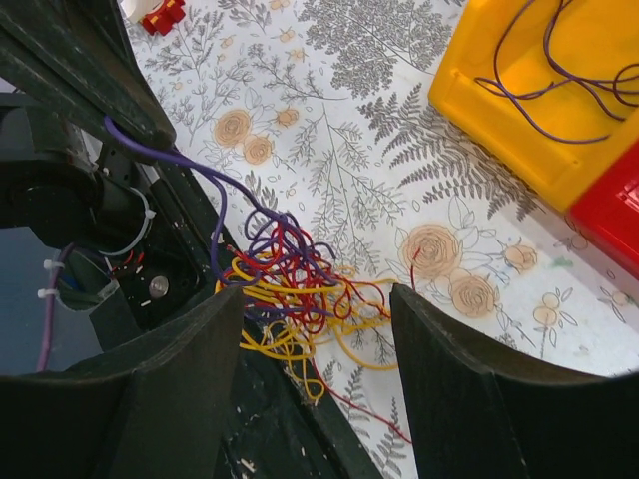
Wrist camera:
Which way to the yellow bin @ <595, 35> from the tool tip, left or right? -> Right.
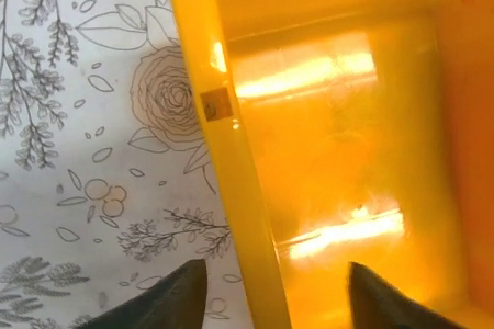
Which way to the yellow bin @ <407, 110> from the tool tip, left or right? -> Right.
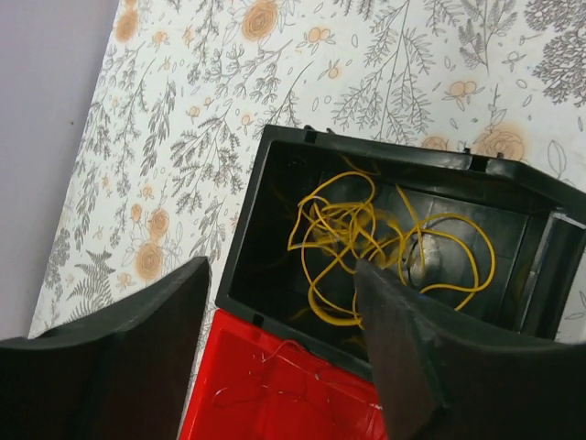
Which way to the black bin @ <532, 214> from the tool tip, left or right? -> Right.
